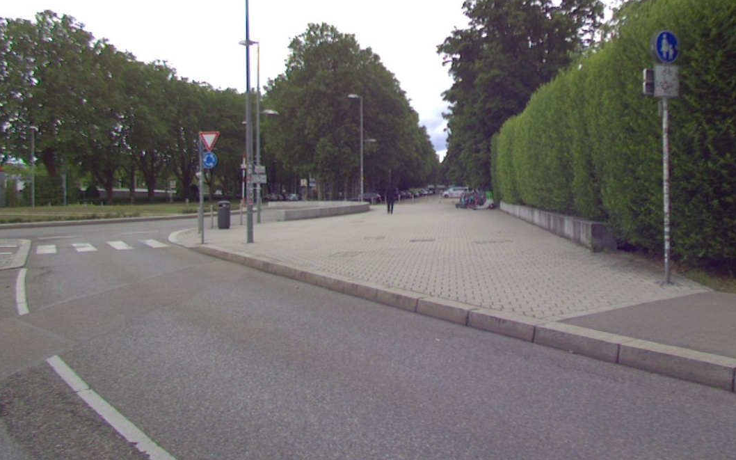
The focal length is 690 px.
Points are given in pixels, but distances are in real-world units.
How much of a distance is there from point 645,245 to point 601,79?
10.2 feet

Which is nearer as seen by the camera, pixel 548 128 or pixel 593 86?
pixel 593 86

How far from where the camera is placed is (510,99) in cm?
3851

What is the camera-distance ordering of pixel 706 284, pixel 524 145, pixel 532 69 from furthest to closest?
pixel 532 69, pixel 524 145, pixel 706 284

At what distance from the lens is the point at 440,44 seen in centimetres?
4318

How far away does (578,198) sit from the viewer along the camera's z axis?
593 inches

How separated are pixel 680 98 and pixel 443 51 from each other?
33744 mm

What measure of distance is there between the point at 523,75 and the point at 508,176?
14532 millimetres

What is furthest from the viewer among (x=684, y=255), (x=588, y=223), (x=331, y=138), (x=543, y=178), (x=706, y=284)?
(x=331, y=138)

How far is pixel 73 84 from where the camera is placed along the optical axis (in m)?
81.1

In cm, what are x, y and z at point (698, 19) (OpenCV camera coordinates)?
(427, -263, 843)

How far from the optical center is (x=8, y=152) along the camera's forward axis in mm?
82451

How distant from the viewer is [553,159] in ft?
53.7

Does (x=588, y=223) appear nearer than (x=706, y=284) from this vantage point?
No

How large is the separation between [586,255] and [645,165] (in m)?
1.96

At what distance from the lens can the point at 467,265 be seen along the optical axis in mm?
10665

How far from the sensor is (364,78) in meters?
78.9

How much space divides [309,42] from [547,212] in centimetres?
6524

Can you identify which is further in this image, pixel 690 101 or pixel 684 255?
pixel 684 255

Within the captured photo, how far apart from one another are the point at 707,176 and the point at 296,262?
6.67m

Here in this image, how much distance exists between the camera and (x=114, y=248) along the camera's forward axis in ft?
63.2

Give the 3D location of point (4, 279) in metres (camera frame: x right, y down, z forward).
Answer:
(-5.94, 0.76, 12.20)

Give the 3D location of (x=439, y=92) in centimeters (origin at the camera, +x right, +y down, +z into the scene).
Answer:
(532, -978, 4990)
